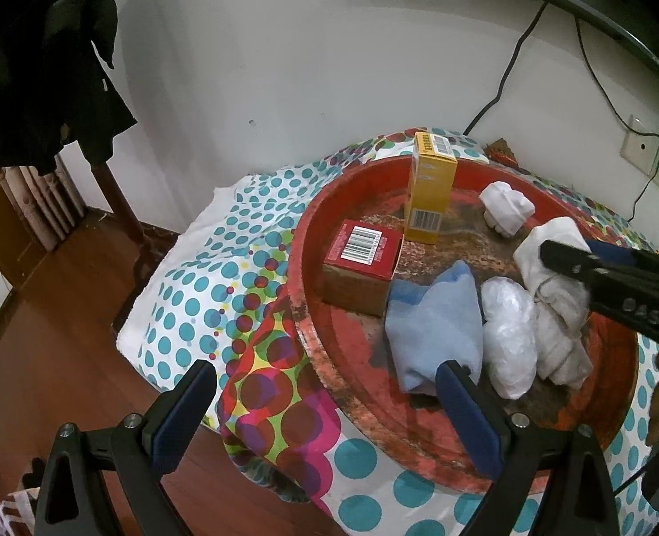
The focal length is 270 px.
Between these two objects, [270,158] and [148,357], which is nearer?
[148,357]

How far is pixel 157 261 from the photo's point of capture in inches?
34.05

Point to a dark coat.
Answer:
(40,74)

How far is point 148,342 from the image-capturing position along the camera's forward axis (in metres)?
0.320

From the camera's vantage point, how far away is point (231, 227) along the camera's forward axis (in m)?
0.506

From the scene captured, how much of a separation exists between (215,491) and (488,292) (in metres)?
0.866

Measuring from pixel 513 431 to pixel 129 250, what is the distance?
1.656 metres

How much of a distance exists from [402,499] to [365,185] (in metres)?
0.266

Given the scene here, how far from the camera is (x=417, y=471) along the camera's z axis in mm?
90

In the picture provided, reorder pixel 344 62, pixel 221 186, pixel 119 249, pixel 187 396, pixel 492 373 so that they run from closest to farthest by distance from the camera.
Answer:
pixel 187 396 < pixel 492 373 < pixel 344 62 < pixel 221 186 < pixel 119 249

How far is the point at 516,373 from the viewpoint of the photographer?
0.120 metres

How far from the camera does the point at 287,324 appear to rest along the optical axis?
0.621 feet

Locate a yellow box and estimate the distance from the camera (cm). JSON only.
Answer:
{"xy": [431, 193], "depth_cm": 19.8}

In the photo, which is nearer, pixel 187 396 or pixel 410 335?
pixel 187 396

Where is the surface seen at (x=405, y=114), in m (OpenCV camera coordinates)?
(0.131, -0.267, 0.406)

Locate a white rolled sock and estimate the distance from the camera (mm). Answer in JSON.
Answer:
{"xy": [506, 208], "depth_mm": 214}

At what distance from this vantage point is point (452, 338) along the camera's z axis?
125mm

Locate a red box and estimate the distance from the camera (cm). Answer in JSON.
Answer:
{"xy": [362, 259], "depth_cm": 16.6}

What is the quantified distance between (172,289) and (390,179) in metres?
0.332

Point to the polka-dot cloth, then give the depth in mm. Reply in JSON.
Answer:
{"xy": [221, 286], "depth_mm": 341}

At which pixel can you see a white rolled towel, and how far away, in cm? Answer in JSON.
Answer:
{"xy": [535, 266], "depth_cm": 15.4}

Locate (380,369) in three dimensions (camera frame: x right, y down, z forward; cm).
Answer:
(3.3, 6.4, 16.2)

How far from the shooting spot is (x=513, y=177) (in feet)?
0.856
